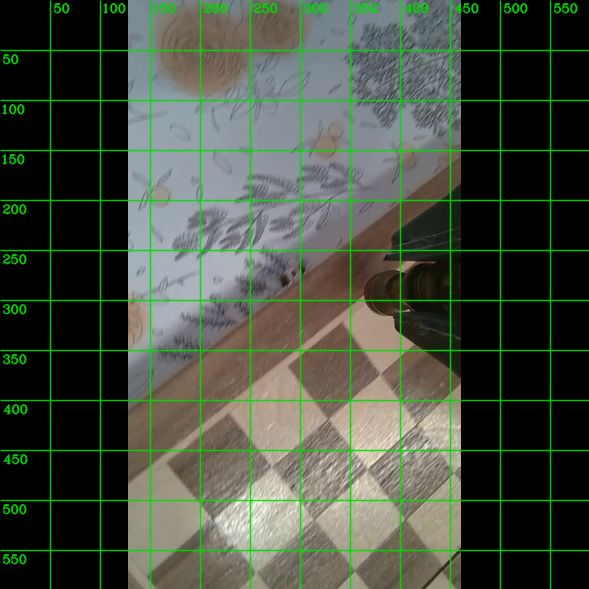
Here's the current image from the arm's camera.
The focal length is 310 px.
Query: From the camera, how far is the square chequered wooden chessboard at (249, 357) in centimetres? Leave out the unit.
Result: 13.3
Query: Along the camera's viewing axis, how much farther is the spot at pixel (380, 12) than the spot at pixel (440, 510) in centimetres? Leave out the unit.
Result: 2.7
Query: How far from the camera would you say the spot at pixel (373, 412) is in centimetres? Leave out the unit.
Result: 14.1
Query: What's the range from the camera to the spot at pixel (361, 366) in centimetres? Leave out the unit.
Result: 14.1
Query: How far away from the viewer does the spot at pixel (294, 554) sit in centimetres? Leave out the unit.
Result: 13.4
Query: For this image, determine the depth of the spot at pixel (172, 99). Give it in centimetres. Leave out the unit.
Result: 15.3
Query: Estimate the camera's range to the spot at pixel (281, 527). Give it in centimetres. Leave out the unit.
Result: 13.4
